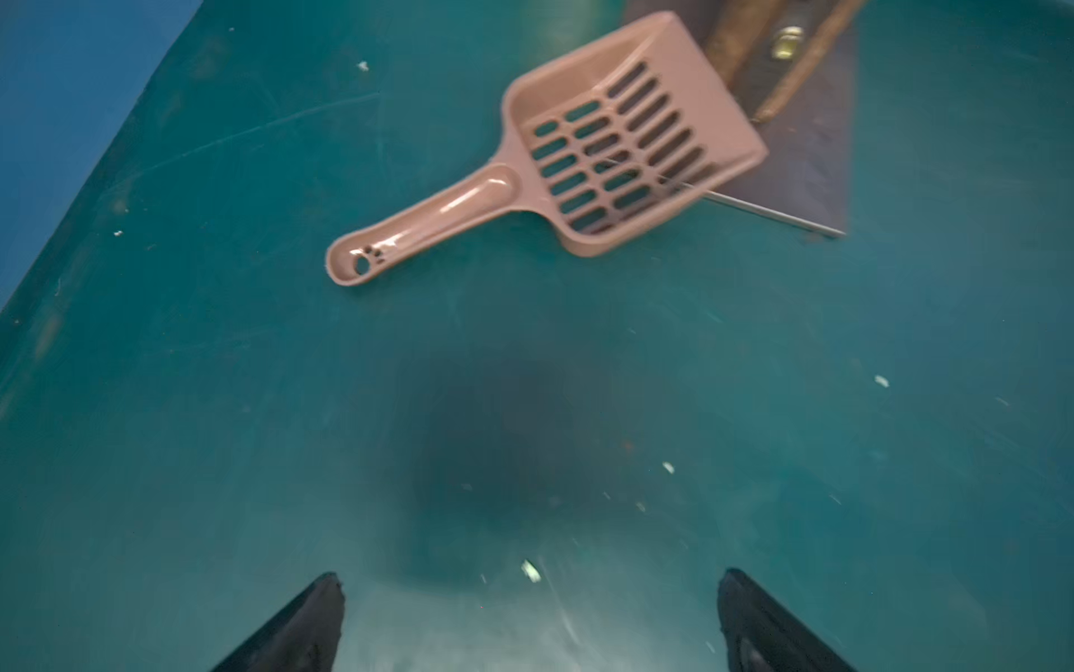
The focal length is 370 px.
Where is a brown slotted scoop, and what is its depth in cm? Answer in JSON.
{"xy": [628, 131], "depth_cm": 19.8}
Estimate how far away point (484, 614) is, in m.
0.151
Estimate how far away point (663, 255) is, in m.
0.193
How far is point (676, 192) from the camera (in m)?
0.191
